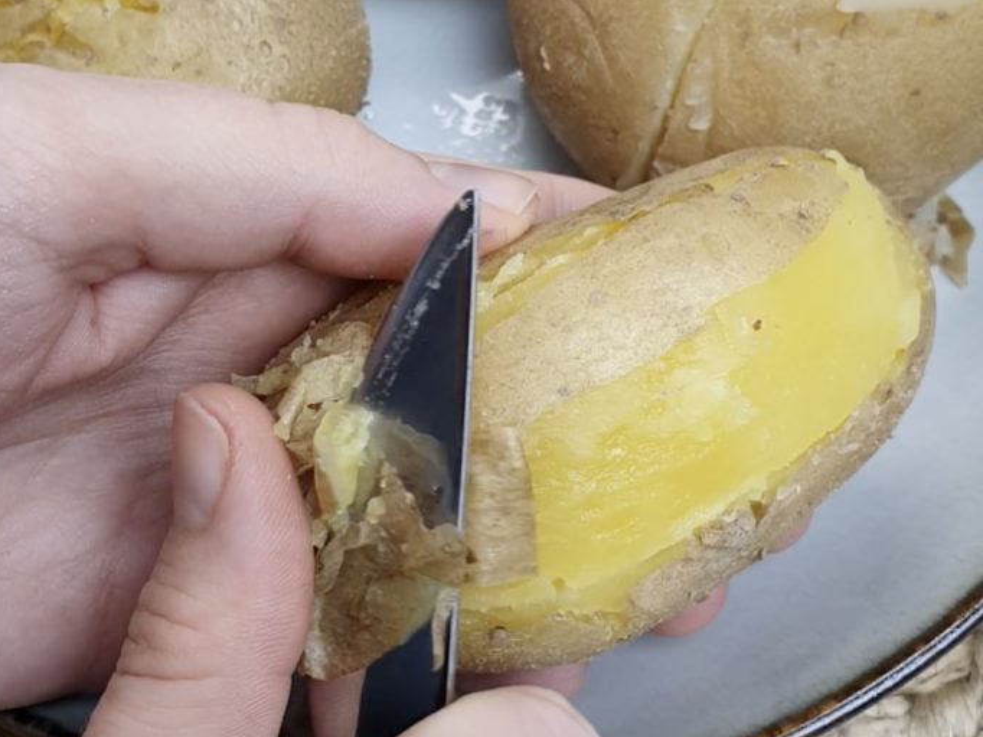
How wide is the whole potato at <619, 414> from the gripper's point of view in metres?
0.057 m.
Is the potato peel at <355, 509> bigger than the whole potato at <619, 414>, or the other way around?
The whole potato.
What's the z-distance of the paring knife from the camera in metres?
0.304 m.
